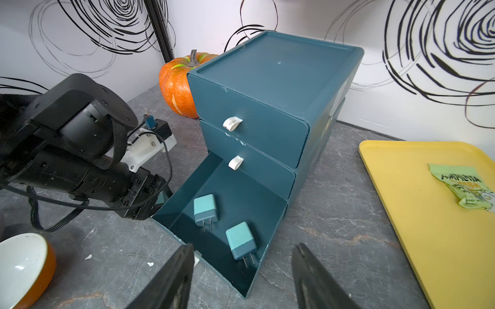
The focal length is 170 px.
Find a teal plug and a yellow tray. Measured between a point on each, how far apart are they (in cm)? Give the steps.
Teal plug: pixel (205, 205), depth ≈ 32.8 cm
Yellow tray: pixel (446, 234), depth ≈ 30.2 cm
Difference in the image plane ≈ 42.9 cm
Depth difference = 32.8 − 30.2 = 2.6 cm
Distance = √(difference in the image plane² + depth difference²) = √(42.9² + 2.6²) = 43.0 cm
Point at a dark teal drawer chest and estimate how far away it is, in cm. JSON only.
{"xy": [270, 90], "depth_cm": 20.9}
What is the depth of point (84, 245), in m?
0.322
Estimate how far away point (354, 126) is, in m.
0.502
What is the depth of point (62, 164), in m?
0.188
